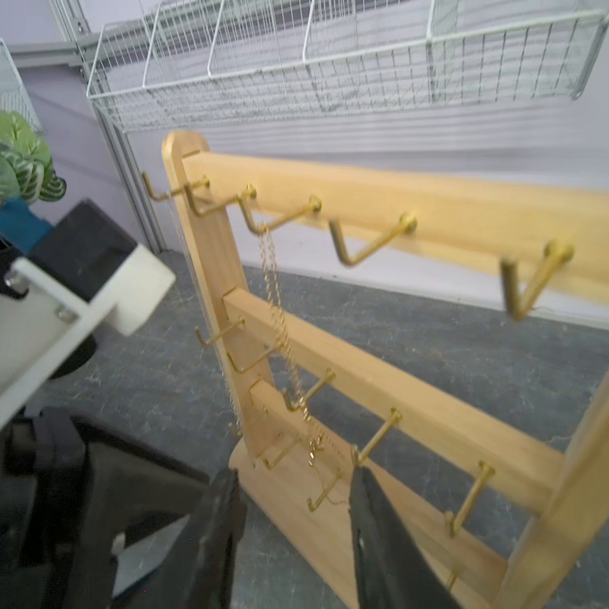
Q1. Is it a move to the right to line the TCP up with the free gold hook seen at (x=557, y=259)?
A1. Yep.

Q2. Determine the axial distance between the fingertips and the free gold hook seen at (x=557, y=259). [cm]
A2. Around 1.6 centimetres.

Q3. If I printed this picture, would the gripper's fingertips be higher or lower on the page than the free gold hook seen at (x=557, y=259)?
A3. Lower.

